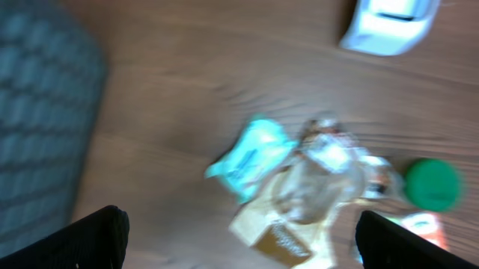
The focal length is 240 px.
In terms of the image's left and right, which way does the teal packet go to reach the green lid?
right
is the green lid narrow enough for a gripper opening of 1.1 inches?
no
